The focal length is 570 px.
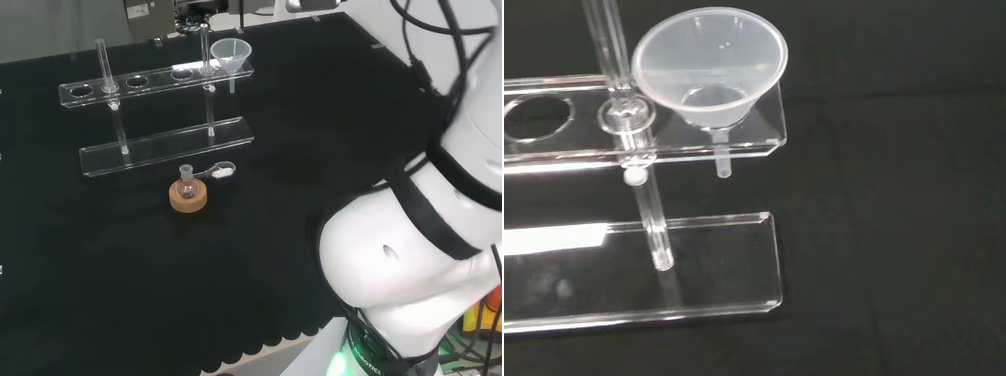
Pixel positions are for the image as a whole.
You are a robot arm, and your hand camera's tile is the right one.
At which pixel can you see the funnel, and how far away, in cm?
(712,64), 37.0 cm

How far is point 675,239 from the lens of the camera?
1.694 feet

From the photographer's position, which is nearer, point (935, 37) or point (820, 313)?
point (820, 313)

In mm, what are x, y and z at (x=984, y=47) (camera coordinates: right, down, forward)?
(276, -170, 698)

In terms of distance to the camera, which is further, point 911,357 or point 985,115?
point 985,115

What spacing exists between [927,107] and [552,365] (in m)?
0.45

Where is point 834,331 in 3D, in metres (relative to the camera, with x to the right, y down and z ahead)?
(0.063, 0.114, 0.460)

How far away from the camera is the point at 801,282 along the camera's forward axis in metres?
0.49

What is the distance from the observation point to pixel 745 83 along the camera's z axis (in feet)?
1.18

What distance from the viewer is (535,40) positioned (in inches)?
28.12

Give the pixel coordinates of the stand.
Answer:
(556,122)

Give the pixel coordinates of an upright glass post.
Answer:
(612,62)

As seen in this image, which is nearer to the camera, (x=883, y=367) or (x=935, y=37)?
(x=883, y=367)

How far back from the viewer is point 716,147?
0.34 metres

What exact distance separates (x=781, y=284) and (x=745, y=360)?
7.2 cm

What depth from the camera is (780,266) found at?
49.8cm

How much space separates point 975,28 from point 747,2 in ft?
0.96

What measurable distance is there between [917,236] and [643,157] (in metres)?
0.28

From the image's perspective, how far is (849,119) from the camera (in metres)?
0.62

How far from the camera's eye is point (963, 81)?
65.7 centimetres
